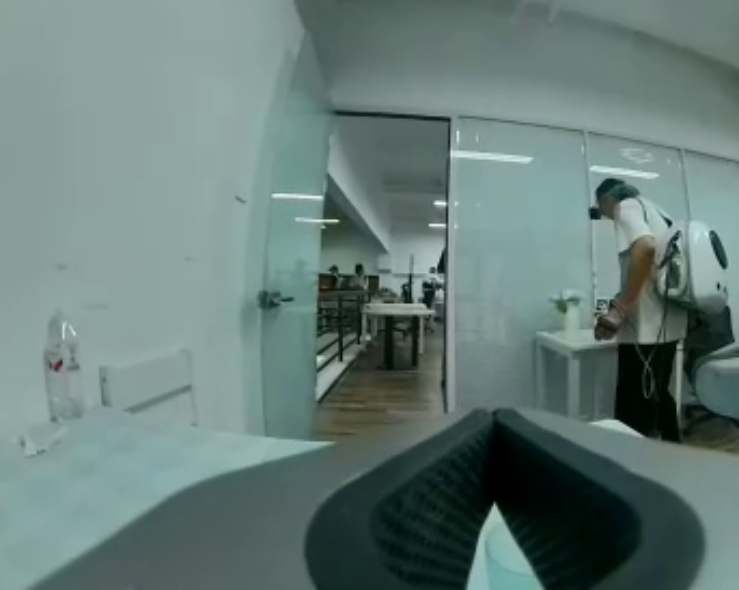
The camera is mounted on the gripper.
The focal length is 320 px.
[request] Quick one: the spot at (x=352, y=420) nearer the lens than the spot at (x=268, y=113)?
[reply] No.
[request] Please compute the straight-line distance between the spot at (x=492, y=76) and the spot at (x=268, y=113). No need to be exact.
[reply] 6 ft.
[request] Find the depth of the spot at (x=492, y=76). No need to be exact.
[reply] 7 ft.
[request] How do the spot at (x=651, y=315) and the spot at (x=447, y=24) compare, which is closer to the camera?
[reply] The spot at (x=651, y=315).
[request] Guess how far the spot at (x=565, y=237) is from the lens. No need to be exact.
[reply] 7 ft.
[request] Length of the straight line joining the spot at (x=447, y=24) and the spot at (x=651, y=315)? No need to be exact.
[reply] 9 ft.
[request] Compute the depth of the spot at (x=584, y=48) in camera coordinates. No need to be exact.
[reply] 6 ft.
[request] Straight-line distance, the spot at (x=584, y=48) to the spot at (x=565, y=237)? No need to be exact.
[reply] 6 ft.
